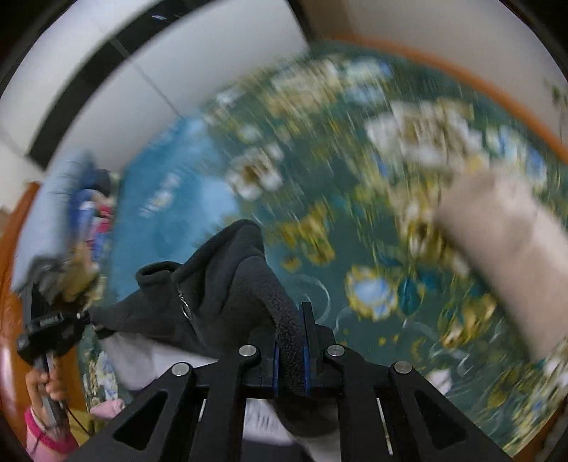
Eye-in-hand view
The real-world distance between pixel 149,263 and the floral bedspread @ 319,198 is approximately 51.6cm.
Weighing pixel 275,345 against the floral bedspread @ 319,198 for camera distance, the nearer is pixel 275,345.
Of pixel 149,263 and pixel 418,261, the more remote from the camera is pixel 149,263.
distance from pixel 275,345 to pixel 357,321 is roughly 24.7cm
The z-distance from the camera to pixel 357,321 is 29.6cm.
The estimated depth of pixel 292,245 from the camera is 39.0cm.
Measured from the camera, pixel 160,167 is 80.2cm away.
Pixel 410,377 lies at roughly 5.6cm from the camera.
